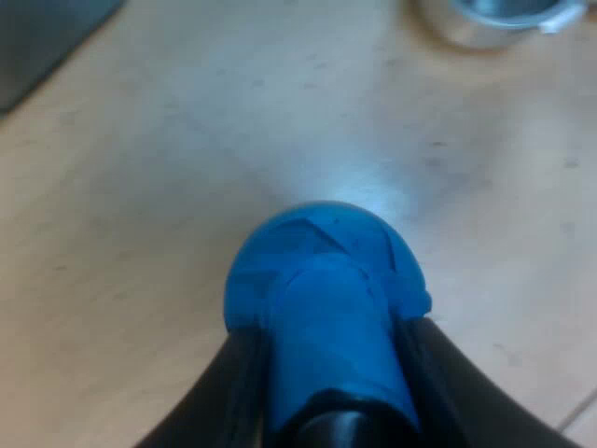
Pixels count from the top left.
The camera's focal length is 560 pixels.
Less than 30 centimeters from the camera: is that where the wooden table seen at column 140, row 234 is?
[A] Yes
[B] No

A

please estimate depth for the point at column 197, row 160
[A] 21.7 centimeters
[B] 34.2 centimeters

A

please estimate depth for the blue tamper seen at column 322, row 272
[A] 6.1 centimeters
[B] 3.1 centimeters
[C] 11.9 centimeters
[D] 23.5 centimeters

C

Which of the two, the point at column 171, row 34 or the point at column 467, row 397, is further from the camera?
[A] the point at column 467, row 397
[B] the point at column 171, row 34

B

For this image, is the camera closer to the point at column 558, row 358 or not, when compared with the point at column 332, row 220?
[A] Yes
[B] No

B

